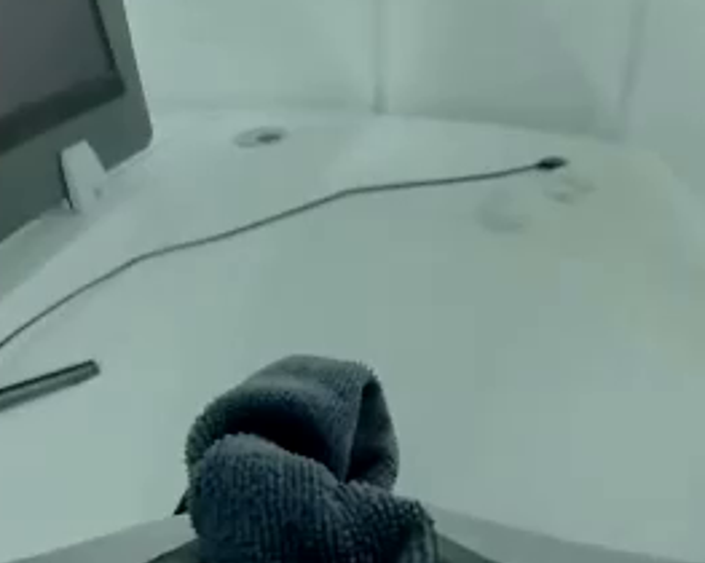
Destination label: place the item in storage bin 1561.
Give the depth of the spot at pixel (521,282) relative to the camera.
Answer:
25.3cm
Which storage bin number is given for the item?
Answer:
Bin 1561
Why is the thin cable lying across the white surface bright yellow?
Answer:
The cable is not bright yellow; it is dark in colour.
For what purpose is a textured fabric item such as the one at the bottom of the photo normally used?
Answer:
Wiping and cleaning surfaces
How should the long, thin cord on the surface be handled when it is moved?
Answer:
It should be lifted gently, without sharp bends or hard pulling.
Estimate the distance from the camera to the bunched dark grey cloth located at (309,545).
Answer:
6.4cm
